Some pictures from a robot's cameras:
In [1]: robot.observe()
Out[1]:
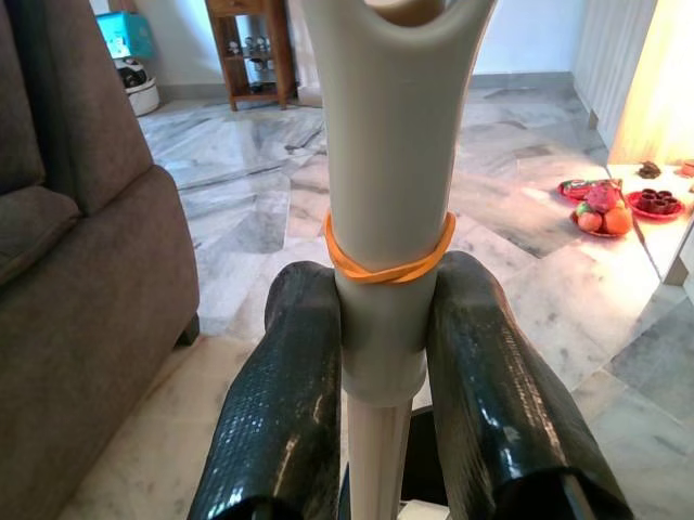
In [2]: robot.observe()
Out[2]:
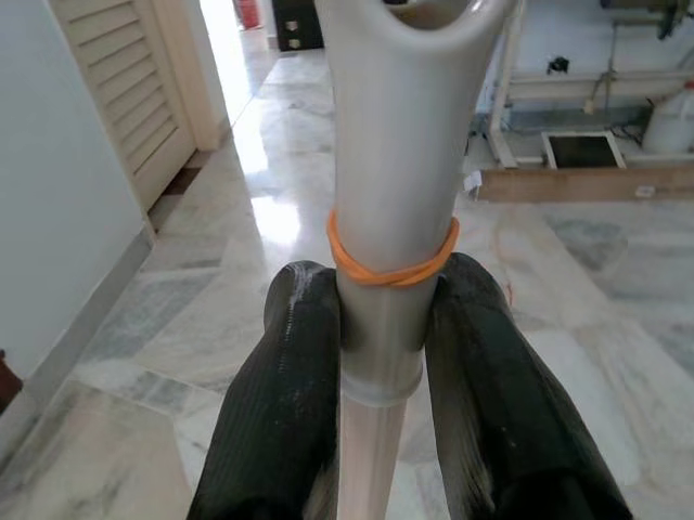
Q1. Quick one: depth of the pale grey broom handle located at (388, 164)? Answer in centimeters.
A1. 6.5 cm

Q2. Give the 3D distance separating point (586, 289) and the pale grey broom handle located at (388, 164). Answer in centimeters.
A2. 121.6 cm

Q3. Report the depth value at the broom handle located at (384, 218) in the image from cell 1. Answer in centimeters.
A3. 7.0 cm

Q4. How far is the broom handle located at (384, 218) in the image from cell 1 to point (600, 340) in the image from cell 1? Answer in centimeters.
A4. 109.7 cm

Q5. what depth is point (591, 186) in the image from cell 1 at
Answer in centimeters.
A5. 134.4 cm

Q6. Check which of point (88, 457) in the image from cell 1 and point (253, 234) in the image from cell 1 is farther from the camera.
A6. point (253, 234) in the image from cell 1

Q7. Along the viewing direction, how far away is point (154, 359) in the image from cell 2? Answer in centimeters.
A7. 103.9 cm

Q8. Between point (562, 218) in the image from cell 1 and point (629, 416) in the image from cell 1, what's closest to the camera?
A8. point (629, 416) in the image from cell 1

